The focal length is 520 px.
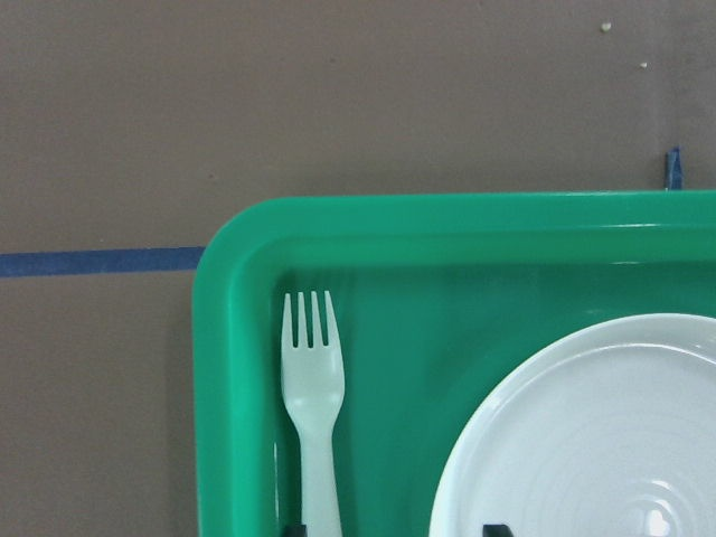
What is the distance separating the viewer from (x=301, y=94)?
0.727 ft

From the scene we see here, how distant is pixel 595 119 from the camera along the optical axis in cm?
22.4

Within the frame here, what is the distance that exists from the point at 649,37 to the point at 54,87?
25.7cm

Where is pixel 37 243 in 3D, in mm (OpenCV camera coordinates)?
(-135, -12, 218)

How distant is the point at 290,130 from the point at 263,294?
0.07 metres

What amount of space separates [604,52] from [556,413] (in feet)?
0.51

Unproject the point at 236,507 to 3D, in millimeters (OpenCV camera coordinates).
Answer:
(-43, 84, 185)

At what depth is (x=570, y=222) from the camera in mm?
187

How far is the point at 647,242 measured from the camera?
0.20 m

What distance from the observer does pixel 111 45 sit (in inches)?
8.68

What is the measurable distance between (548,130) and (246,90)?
0.429ft

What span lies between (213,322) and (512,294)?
0.12 meters

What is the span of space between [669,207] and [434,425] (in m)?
0.12

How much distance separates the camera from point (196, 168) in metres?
0.22

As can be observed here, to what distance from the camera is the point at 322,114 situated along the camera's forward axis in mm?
222

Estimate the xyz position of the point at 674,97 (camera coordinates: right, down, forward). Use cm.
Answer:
(13.8, -7.5, 22.5)

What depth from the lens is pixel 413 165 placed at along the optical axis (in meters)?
0.22

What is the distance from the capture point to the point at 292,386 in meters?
0.21
